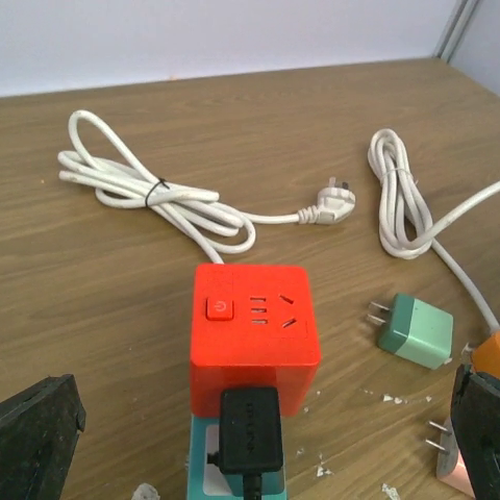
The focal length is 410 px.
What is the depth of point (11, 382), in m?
0.243
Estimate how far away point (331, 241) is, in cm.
36.8
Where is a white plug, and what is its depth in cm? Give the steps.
Location: (334, 205)
Opposite edges: (333, 223), (338, 186)
Apparent size = √((338 - 333)² + (223 - 186)²) = 37 px
True size ≈ 3.4 cm
Depth = focal length · true size / apparent size = 410 · 3.4 / 37 = 37.7 cm
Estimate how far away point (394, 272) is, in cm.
35.5
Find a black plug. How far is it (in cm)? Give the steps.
Location: (249, 426)
Opposite edges: (219, 443), (281, 443)
Apparent size = 281 - 219 = 62 px
True size ≈ 2.6 cm
Depth = focal length · true size / apparent size = 410 · 2.6 / 62 = 17.2 cm
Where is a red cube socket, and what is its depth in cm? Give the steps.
Location: (254, 333)
Opposite edges: (191, 340), (318, 340)
Apparent size = 318 - 191 = 127 px
True size ≈ 5.8 cm
Depth = focal length · true size / apparent size = 410 · 5.8 / 127 = 18.7 cm
